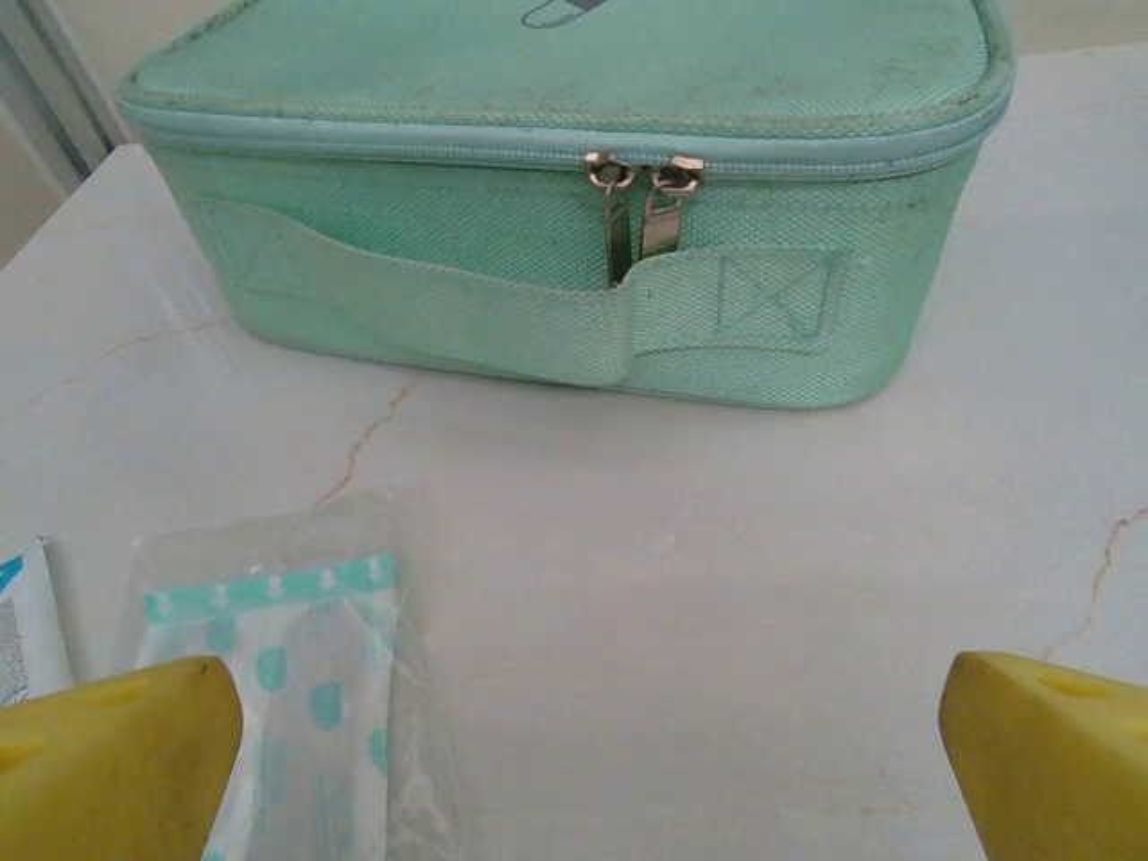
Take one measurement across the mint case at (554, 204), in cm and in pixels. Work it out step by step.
Real size ≈ 22.6 cm
Endpoints: (178, 204), (956, 204)
Size in the image = 956 - 178 = 778 px
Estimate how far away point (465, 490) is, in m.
0.208
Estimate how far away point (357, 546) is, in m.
0.198
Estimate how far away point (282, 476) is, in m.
0.219
